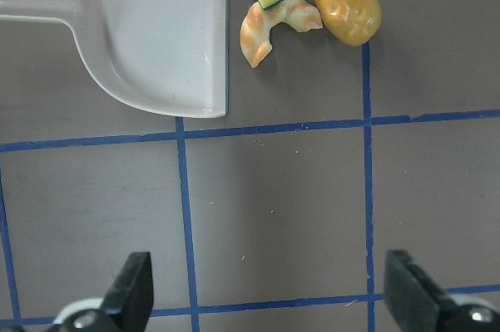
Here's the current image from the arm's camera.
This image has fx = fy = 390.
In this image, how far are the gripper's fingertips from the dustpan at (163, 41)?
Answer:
About 38 centimeters.
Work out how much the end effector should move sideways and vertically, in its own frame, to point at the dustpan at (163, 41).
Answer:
11 centimeters left and 12 centimeters up.
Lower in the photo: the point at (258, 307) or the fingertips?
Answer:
The point at (258, 307).
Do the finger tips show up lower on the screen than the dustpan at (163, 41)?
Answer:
Yes.
